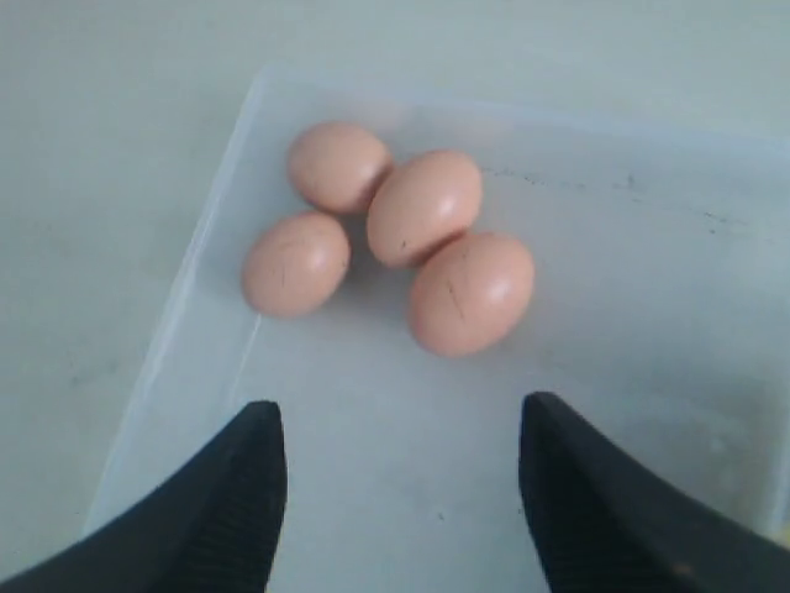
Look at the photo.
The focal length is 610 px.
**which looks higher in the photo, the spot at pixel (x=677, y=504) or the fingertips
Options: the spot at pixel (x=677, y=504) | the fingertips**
the fingertips

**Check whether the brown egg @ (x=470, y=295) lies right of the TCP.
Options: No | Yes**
Yes

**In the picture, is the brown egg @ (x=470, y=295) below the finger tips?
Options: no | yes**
no

